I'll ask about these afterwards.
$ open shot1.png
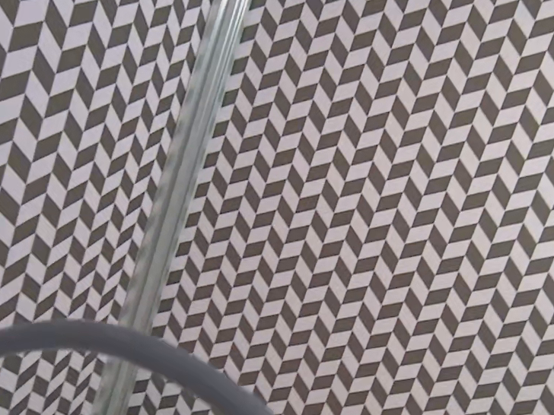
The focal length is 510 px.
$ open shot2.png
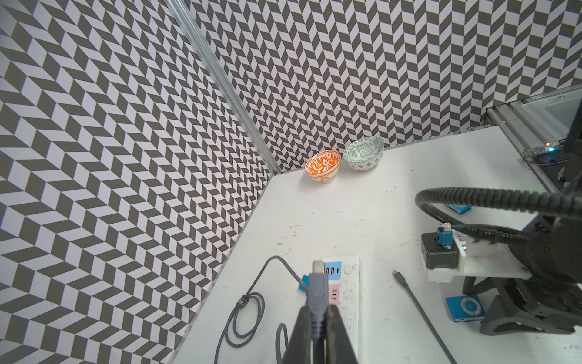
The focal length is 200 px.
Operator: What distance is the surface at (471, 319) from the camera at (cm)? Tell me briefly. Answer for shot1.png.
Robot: 57.7 centimetres or so.
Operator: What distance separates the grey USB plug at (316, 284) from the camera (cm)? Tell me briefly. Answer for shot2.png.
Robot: 10.2 centimetres or so.
